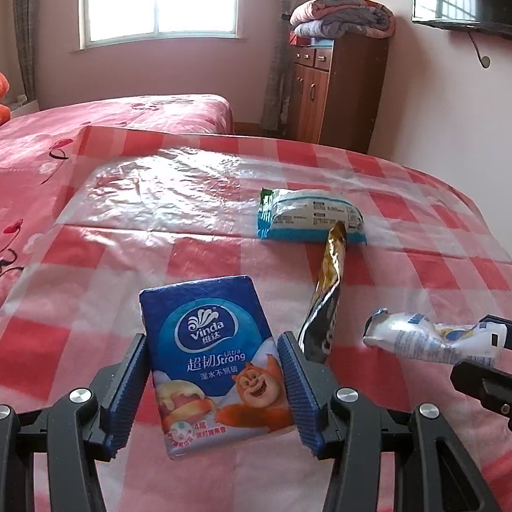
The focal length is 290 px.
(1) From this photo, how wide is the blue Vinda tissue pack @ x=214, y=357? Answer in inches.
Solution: Approx. 1.9 in.
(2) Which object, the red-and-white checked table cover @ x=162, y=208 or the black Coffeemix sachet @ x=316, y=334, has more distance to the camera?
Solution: The red-and-white checked table cover.
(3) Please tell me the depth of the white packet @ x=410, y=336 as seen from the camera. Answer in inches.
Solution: Approx. 5.1 in.
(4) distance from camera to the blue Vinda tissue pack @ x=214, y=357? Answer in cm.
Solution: Approx. 10.4 cm.
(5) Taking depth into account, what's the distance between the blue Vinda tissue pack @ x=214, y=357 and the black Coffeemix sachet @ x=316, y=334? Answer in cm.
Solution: Approx. 7.9 cm.
